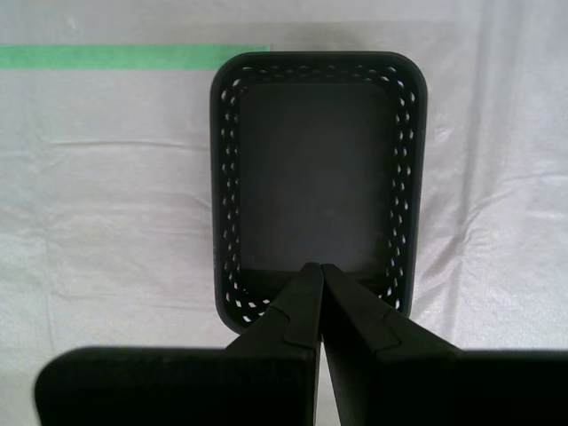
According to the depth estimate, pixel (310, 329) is 6.3cm from the camera.
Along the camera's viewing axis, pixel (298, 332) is 6.2cm out.
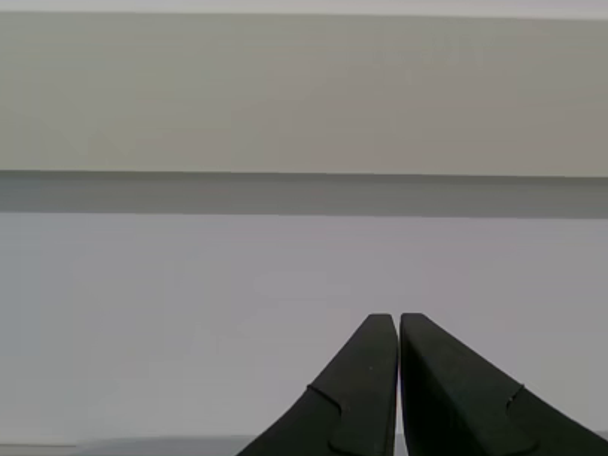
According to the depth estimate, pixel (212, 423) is 57.9cm from the camera.
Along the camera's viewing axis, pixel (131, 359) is 56.1cm out.
